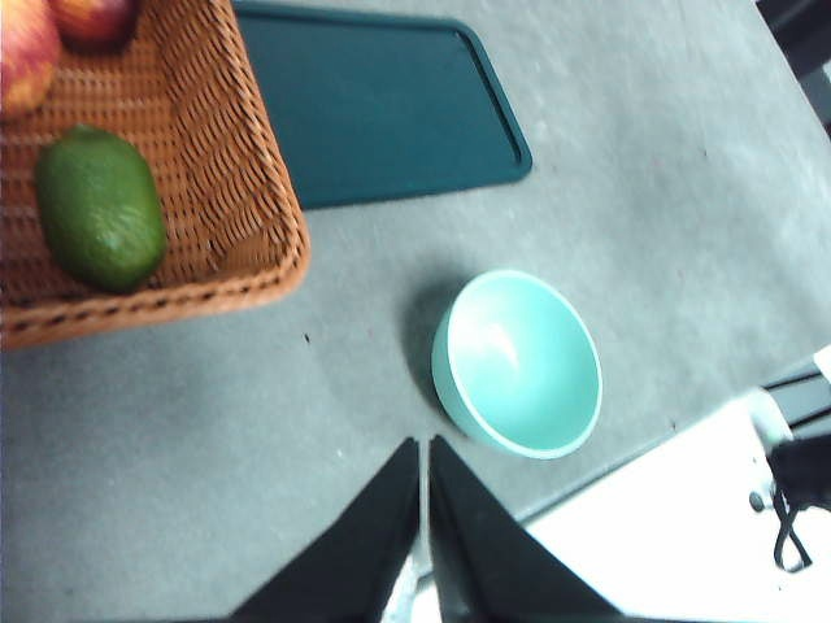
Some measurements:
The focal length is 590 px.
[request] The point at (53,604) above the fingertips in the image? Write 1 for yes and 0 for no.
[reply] 0
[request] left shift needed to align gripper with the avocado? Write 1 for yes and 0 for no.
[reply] 1
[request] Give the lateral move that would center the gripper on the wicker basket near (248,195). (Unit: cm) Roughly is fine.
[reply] left 10 centimetres
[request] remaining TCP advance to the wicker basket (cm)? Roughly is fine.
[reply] approximately 22 centimetres
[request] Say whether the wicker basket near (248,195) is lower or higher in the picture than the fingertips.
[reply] higher
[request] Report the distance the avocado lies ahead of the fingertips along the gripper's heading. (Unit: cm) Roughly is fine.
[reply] approximately 16 centimetres
